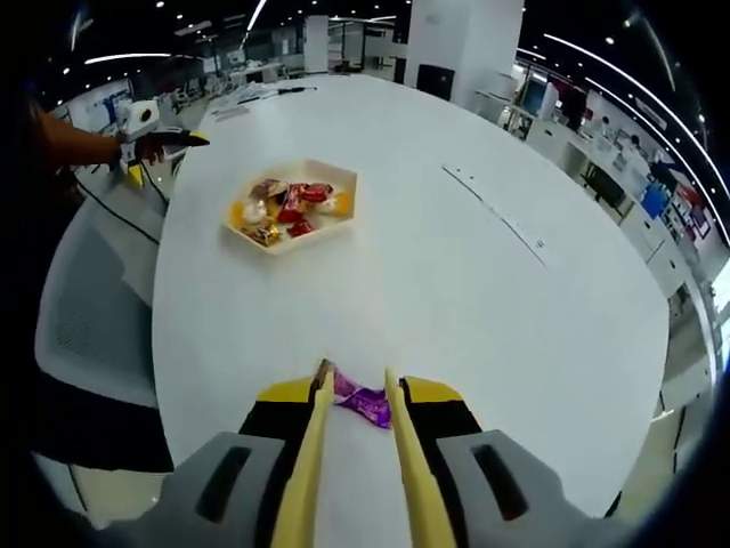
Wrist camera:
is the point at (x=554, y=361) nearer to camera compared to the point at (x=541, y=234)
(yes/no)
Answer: yes
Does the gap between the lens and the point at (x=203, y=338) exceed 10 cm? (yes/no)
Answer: yes
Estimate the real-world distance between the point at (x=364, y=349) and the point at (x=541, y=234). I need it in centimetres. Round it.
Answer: 39
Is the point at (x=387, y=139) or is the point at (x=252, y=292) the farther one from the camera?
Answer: point at (x=387, y=139)
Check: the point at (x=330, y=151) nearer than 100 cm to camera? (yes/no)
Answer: yes
